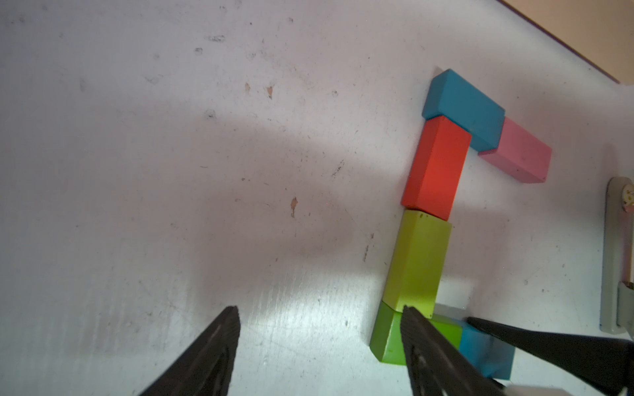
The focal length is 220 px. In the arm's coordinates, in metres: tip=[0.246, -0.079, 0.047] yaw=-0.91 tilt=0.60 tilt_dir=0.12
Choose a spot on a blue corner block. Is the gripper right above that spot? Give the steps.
Blue corner block: at (456, 101)
Going straight down, the gripper lands at: (297, 289)
Error right in the image: about 0.105 m
Error up in the image: about 0.111 m
Image right, in the arm's axes = (cos(yaw), sin(yaw)) = (cos(-0.91), sin(-0.91)) = (0.614, -0.790)
Image up, in the arm's axes = (-sin(yaw), cos(yaw)) = (0.790, 0.614)
Move = error right * image right + error up * image up = 0.105 * (0.614, -0.790) + 0.111 * (0.790, 0.614) = (0.152, -0.015) m
Target = tip + move = (0.246, -0.079) + (0.152, -0.015) = (0.398, -0.094) m
Length of the move = sqrt(0.152^2 + (-0.015)^2) = 0.153 m
Lined up (within 0.02 m)? 0.153 >= 0.02, so no
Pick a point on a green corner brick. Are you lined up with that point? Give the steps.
Green corner brick: at (417, 264)
Going straight down, the gripper lands at: (297, 289)
Error right in the image: about 0.073 m
Error up in the image: about 0.011 m
Image right, in the arm's axes = (cos(yaw), sin(yaw)) = (cos(-0.91), sin(-0.91)) = (0.614, -0.790)
Image up, in the arm's axes = (-sin(yaw), cos(yaw)) = (0.790, 0.614)
Move = error right * image right + error up * image up = 0.073 * (0.614, -0.790) + 0.011 * (0.790, 0.614) = (0.054, -0.051) m
Target = tip + move = (0.246, -0.079) + (0.054, -0.051) = (0.300, -0.130) m
Length of the move = sqrt(0.054^2 + (-0.051)^2) = 0.074 m
Lined up (within 0.02 m)? 0.074 >= 0.02, so no
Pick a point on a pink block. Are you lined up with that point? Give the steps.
Pink block: at (520, 155)
Going straight down, the gripper lands at: (297, 289)
Error right in the image: about 0.169 m
Error up in the image: about 0.080 m
Image right, in the arm's axes = (cos(yaw), sin(yaw)) = (cos(-0.91), sin(-0.91)) = (0.614, -0.790)
Image up, in the arm's axes = (-sin(yaw), cos(yaw)) = (0.790, 0.614)
Move = error right * image right + error up * image up = 0.169 * (0.614, -0.790) + 0.080 * (0.790, 0.614) = (0.167, -0.084) m
Target = tip + move = (0.246, -0.079) + (0.167, -0.084) = (0.413, -0.163) m
Length of the move = sqrt(0.167^2 + (-0.084)^2) = 0.187 m
Lined up (within 0.02 m)? 0.187 >= 0.02, so no
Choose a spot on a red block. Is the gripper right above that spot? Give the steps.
Red block: at (443, 146)
Going straight down, the gripper lands at: (297, 289)
Error right in the image: about 0.093 m
Error up in the image: about 0.081 m
Image right, in the arm's axes = (cos(yaw), sin(yaw)) = (cos(-0.91), sin(-0.91)) = (0.614, -0.790)
Image up, in the arm's axes = (-sin(yaw), cos(yaw)) = (0.790, 0.614)
Move = error right * image right + error up * image up = 0.093 * (0.614, -0.790) + 0.081 * (0.790, 0.614) = (0.121, -0.024) m
Target = tip + move = (0.246, -0.079) + (0.121, -0.024) = (0.367, -0.103) m
Length of the move = sqrt(0.121^2 + (-0.024)^2) = 0.123 m
Lined up (within 0.02 m)? 0.123 >= 0.02, so no
